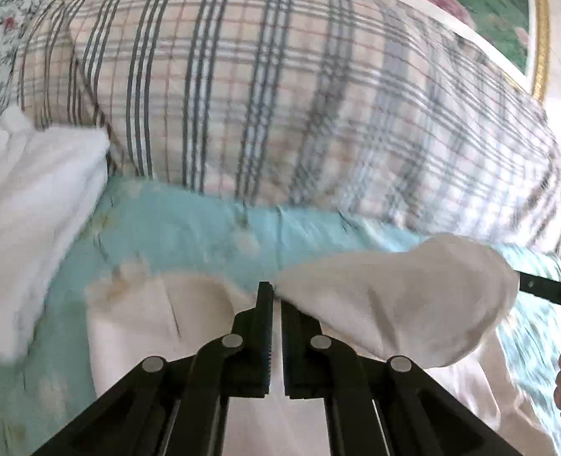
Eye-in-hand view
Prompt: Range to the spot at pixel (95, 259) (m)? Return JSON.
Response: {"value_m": 0.221}

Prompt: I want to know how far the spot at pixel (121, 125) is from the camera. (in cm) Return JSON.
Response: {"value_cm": 26.2}

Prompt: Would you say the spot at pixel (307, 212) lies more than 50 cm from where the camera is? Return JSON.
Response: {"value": false}

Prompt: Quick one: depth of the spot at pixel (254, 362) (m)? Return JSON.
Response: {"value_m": 0.072}

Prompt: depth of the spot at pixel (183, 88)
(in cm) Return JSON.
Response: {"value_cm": 25.0}

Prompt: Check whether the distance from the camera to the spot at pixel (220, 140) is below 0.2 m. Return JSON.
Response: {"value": false}

